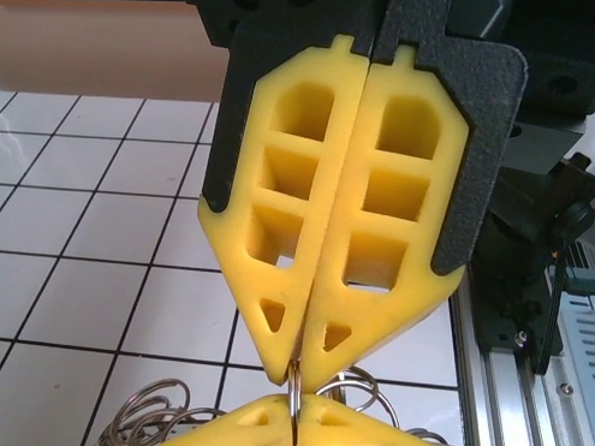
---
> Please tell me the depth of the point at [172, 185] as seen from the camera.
0.565 m
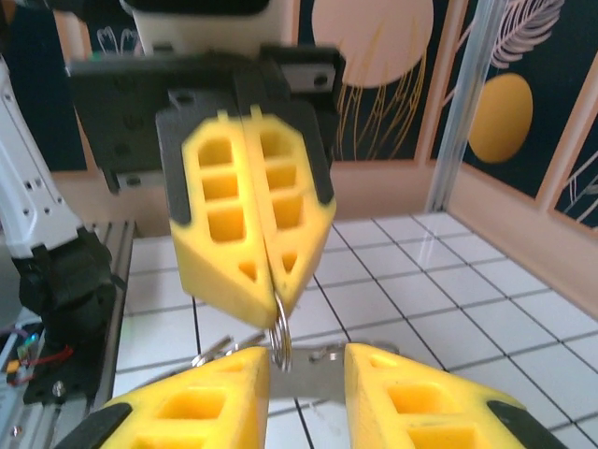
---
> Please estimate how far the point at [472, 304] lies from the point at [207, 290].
0.582 m
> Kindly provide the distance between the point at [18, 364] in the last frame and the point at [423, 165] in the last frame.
0.850 m
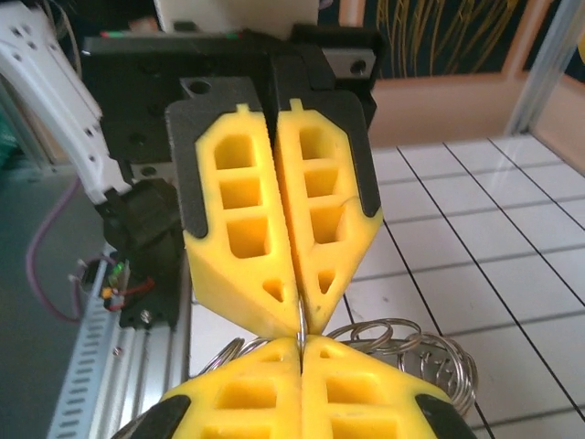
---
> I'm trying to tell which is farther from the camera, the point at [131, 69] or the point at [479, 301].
The point at [479, 301]
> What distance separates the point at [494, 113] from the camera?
0.799 m
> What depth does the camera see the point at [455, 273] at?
0.500 m
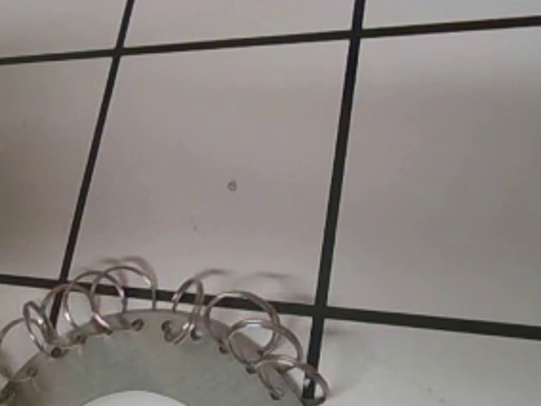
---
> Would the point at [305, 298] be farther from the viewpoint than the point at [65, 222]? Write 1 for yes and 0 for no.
0
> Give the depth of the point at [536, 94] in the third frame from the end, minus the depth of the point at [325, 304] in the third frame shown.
0.594 m
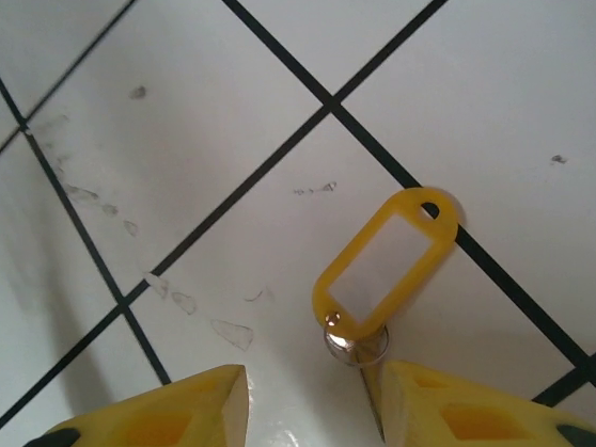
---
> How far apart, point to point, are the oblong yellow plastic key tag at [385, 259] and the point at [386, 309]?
0.014 m
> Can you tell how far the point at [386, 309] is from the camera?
0.114 m
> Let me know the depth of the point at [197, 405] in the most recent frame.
0.071 m
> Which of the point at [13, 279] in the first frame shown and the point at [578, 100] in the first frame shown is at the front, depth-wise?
The point at [578, 100] in the first frame shown
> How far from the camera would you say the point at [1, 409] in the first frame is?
0.381 m
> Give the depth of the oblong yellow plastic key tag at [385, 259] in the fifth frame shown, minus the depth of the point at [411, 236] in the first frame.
0.034 m
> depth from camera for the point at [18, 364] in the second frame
0.424 m
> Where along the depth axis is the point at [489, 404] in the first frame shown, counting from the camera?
0.387 m
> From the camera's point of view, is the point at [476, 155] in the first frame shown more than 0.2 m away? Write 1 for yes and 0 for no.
0
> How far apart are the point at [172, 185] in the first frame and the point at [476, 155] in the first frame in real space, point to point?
0.515 m
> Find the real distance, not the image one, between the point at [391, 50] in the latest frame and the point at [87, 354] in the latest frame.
0.147 m
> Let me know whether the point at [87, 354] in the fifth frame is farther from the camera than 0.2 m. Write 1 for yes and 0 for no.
0
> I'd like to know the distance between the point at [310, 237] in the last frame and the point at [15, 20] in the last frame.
0.184 m
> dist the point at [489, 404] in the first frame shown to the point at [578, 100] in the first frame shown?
0.336 m
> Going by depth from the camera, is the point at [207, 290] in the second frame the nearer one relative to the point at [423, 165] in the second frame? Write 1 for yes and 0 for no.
1
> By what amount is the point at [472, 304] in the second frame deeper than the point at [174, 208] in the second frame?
0.490 m
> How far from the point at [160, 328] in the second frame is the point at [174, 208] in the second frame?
0.451 m
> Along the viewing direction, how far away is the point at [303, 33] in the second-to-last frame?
0.280 m
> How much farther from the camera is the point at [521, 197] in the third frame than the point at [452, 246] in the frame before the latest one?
0.382 m
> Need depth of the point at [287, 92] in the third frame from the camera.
0.105 m
